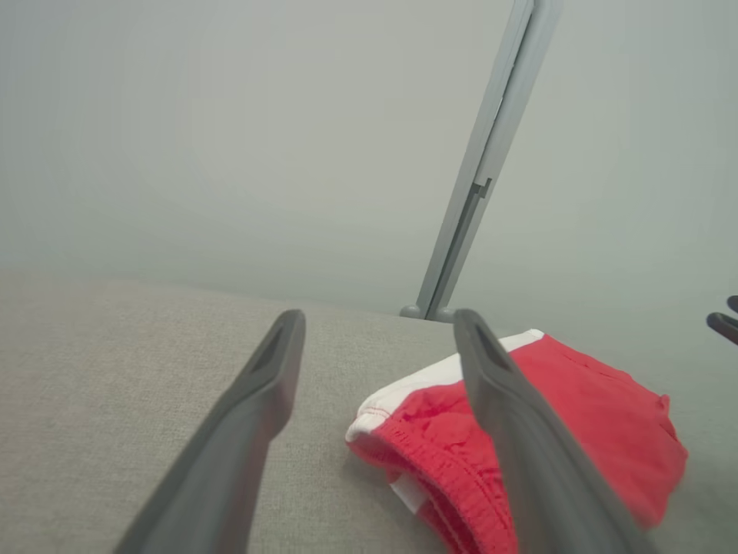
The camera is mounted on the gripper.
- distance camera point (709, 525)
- 22.8cm
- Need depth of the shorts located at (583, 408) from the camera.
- 29.2cm
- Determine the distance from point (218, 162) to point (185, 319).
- 33.7cm
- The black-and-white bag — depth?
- No black-and-white bag visible
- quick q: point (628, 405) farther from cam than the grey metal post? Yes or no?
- No
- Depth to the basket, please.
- Not in view
